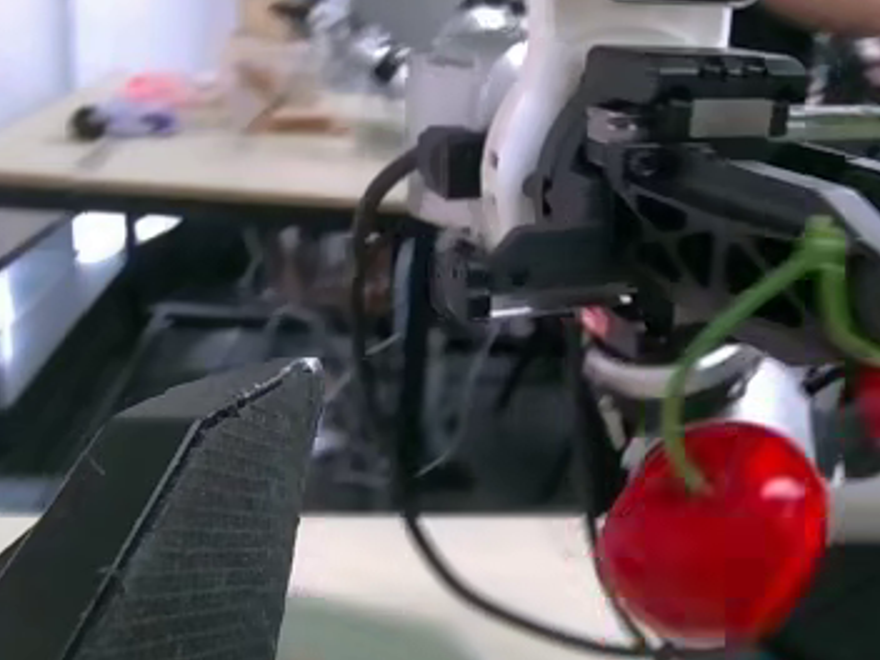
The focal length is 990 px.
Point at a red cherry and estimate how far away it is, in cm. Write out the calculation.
Position in the image: (711, 566)
Edges: (654, 629), (783, 435)
Apparent size = √((783 - 654)² + (629 - 435)²) = 233 px
Actual size ≈ 3.6 cm
Distance from the camera = focal length · actual size / apparent size = 990 · 3.6 / 233 = 15.3 cm
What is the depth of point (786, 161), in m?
0.199
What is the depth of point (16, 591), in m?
0.060
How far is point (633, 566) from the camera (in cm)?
14.7
